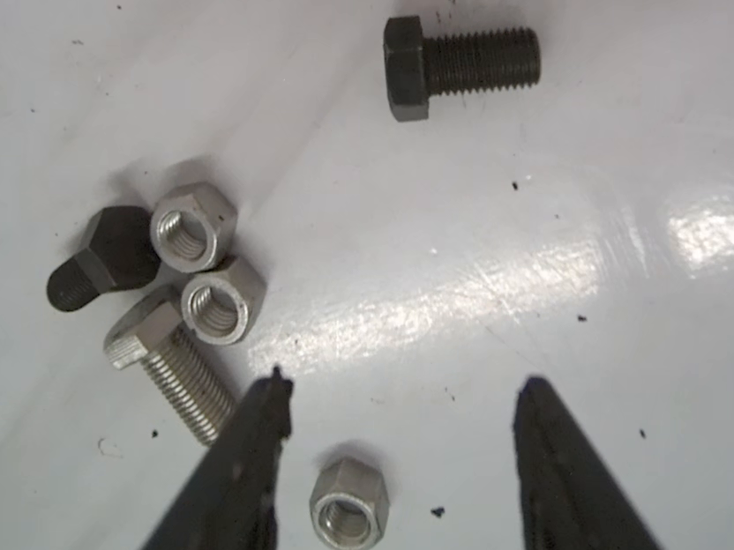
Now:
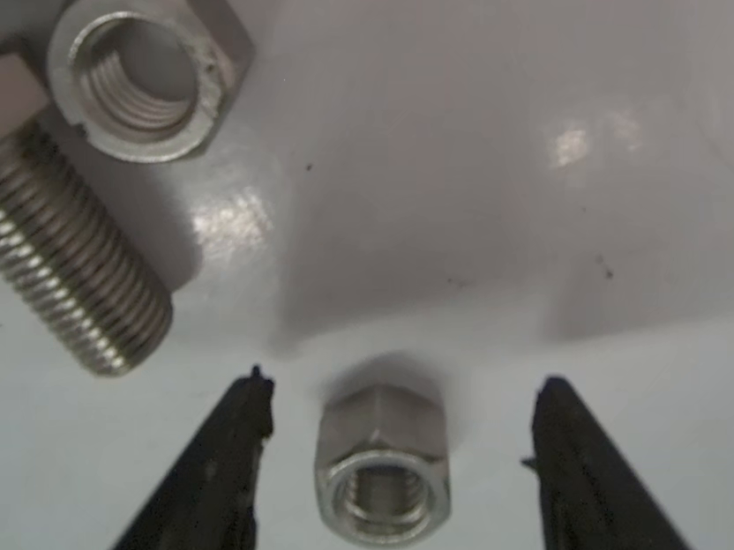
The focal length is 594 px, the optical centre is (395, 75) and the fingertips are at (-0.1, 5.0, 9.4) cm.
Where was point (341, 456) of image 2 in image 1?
[322, 494]
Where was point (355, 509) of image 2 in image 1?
[333, 528]
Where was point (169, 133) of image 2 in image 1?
[229, 331]
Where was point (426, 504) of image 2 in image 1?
[368, 529]
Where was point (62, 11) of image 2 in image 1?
[186, 283]
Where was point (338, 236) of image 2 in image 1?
[313, 375]
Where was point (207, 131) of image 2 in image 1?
[244, 330]
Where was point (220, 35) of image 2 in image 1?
[245, 291]
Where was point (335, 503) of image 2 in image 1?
[321, 523]
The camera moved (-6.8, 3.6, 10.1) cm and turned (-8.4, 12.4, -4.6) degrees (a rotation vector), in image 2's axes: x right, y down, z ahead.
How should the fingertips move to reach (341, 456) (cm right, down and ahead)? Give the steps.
In image 1: (322, 494)
Lens distortion: small
Without the rotation = (322, 494) rotated by (8.4, -12.4, 4.6) degrees = (169, 382)
Shift in x = 169 - 341 = -172 px
Pixels from centre = 169 - 395 = -226 px
Depth = (focal length · move right - pixels from centre · move ahead) / shift = (594 · (-6.8) - (-226) · 10.1) / (-172) = (-4039.2 - (-2282.6)) / (-172) = -1756.6 / (-172) = 10.2 cm
Right of the camera ≈ -0.9 cm
Down from the camera ≈ 6.2 cm
From the fingertips = (right, down, depth) - fingertips = (-0.9, 6.2, 10.2) - (-0.1, 5.0, 9.4) = (-0.8, 1.2, 0.8) cm
Between the fingers? maybe
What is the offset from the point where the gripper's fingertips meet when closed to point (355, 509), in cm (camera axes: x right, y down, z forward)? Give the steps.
In image 1: (333, 528)
Lens distortion: small
Without the rotation = (333, 528) rotated by (8.4, -12.4, 4.6) degrees = (178, 411)
Shift in x = 178 - 355 = -177 px
Pixels from centre = 178 - 395 = -217 px
Depth = (focal length · move right - pixels from centre · move ahead) / shift = (594 · (-6.8) - (-217) · 10.1) / (-177) = (-4039.2 - (-2191.7)) / (-177) = -1847.5 / (-177) = 10.4 cm
Right of the camera ≈ -0.7 cm
Down from the camera ≈ 7.1 cm
From the fingertips = (right, down, depth) - fingertips = (-0.7, 7.1, 10.4) - (-0.1, 5.0, 9.4) = (-0.6, 2.1, 1.0) cm
Between the fingers? no
